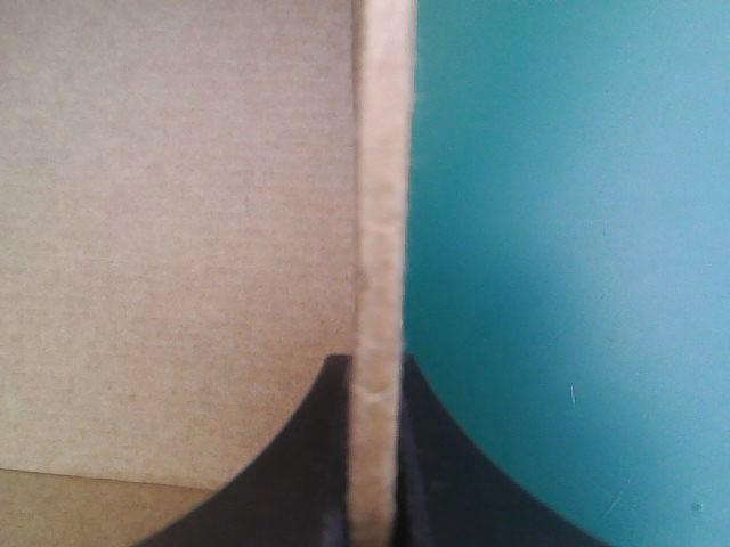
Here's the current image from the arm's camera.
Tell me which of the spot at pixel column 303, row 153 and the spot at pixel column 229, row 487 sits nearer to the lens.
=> The spot at pixel column 229, row 487
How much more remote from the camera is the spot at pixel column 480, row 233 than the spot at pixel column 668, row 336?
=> Around 5.2 centimeters
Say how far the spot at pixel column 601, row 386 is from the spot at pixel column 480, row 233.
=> Around 11.3 centimeters
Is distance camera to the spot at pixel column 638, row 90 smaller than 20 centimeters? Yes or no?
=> No
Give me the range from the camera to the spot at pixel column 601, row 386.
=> Around 31.4 centimeters
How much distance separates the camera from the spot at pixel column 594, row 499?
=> Around 30.3 centimeters
